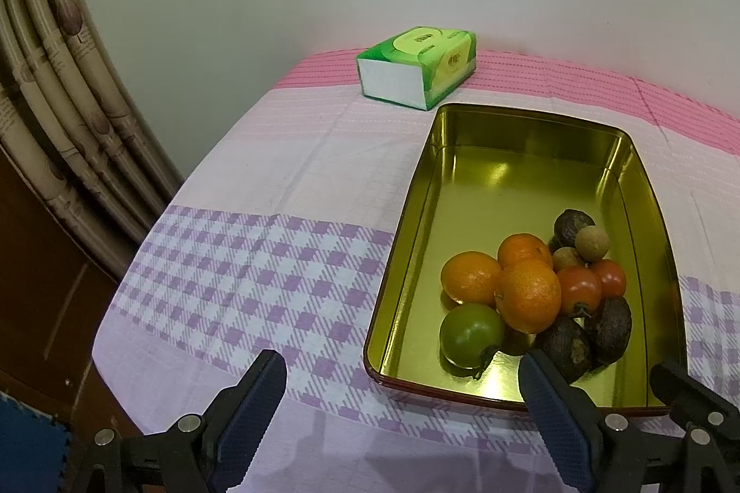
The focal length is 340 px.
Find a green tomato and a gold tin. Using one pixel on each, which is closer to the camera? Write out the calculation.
Green tomato: pixel (472, 328), depth ≈ 17.1 cm
Gold tin: pixel (496, 172), depth ≈ 27.9 cm
Depths: 17.1 < 27.9
Answer: green tomato
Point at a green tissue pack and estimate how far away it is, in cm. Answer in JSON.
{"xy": [418, 66], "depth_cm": 30.7}
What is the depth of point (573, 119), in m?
0.24
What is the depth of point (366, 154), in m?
0.31
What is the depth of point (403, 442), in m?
0.17
